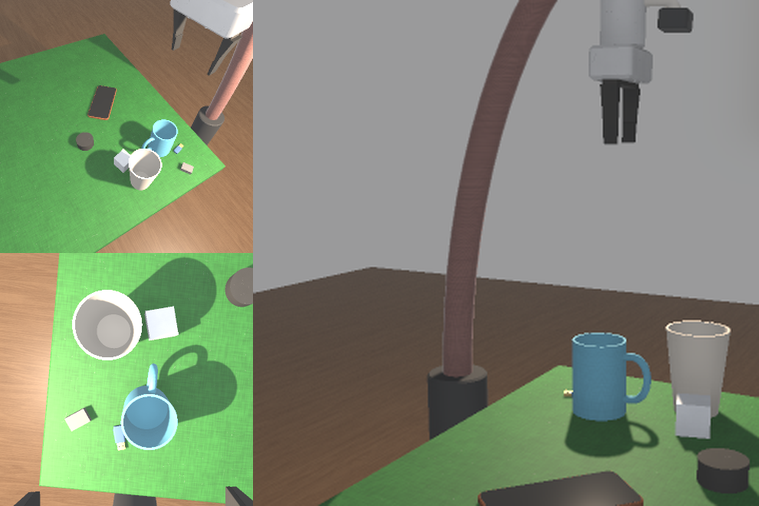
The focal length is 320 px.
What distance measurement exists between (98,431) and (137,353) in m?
0.135

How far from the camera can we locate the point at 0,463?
1364mm

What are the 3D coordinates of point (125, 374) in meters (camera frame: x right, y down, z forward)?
(0.000, -0.008, 0.488)

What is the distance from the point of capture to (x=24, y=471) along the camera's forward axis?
136.4cm

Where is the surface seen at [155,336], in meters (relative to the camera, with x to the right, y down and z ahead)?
(0.042, -0.061, 0.442)

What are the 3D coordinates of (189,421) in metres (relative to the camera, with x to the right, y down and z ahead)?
(0.099, 0.066, 0.492)

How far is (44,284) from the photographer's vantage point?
1293 millimetres

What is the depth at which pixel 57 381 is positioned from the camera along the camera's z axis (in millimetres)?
492

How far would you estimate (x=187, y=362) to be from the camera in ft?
1.587

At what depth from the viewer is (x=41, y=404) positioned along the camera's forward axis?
1337 mm

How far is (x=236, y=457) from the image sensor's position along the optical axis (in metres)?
0.495

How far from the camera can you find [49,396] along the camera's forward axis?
1.624 feet

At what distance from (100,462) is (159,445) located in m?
0.142

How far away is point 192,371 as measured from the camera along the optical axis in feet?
1.591
